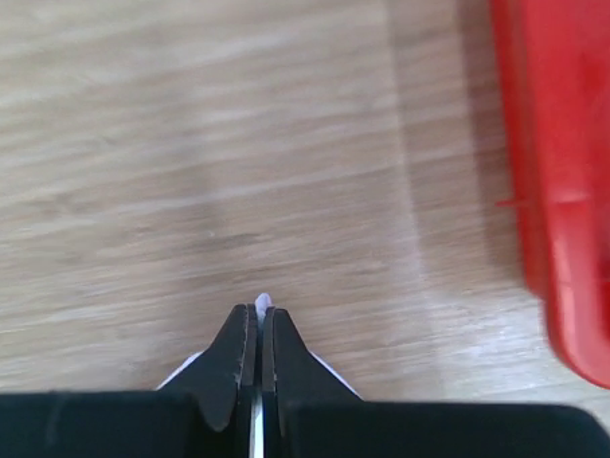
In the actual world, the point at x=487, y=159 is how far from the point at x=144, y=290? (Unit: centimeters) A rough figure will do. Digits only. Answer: 17
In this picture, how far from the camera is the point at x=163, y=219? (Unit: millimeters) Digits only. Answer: 242
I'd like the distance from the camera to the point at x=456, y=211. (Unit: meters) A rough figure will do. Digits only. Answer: 0.24
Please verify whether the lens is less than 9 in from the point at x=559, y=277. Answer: Yes
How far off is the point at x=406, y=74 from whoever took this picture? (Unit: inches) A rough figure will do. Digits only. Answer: 9
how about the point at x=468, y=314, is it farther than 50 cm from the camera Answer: No
